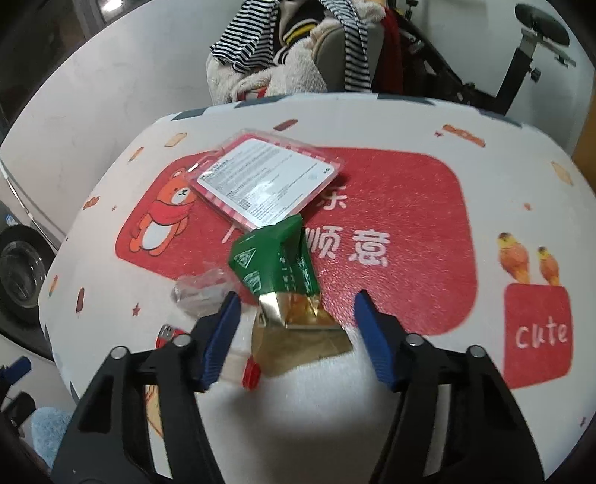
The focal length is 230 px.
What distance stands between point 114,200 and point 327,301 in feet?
1.214

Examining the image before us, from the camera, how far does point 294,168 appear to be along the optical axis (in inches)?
7.99

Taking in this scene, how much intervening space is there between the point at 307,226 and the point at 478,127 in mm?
287

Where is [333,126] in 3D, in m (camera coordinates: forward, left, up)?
(0.261, -0.044, 0.141)

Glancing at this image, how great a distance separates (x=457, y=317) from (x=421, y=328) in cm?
2.7

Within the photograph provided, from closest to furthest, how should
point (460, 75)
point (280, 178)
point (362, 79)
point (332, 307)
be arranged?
point (332, 307)
point (280, 178)
point (362, 79)
point (460, 75)

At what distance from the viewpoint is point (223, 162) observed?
0.236 meters

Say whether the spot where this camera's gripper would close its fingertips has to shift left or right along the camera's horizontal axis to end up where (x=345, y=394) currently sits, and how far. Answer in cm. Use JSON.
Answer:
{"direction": "right", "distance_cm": 2.5}

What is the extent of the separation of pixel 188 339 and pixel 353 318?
95 millimetres

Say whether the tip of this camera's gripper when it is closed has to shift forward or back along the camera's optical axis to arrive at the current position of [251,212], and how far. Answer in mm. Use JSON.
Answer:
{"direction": "forward", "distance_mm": 53}

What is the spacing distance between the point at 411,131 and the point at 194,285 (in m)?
0.272

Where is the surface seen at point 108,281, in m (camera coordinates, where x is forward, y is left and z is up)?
(0.193, 0.218, -0.049)

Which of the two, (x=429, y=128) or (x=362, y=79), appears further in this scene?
(x=362, y=79)

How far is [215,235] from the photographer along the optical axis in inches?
7.61

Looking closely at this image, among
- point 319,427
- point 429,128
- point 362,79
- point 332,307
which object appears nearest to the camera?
point 319,427

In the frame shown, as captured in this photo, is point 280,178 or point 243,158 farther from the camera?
point 243,158

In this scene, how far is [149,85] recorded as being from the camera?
2.070 ft

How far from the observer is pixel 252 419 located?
0.343 ft

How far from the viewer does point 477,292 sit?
117 mm

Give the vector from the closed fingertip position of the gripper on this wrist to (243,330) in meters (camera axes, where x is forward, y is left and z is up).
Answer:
(0.011, 0.037, -0.024)

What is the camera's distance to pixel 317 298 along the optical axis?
0.132 meters

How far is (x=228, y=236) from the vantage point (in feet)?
0.620

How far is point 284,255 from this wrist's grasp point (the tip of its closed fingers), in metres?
0.028

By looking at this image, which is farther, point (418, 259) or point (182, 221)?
point (182, 221)

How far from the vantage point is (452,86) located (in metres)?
0.456

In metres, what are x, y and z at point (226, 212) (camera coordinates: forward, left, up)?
(0.189, 0.061, 0.022)

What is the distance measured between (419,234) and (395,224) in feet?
0.069
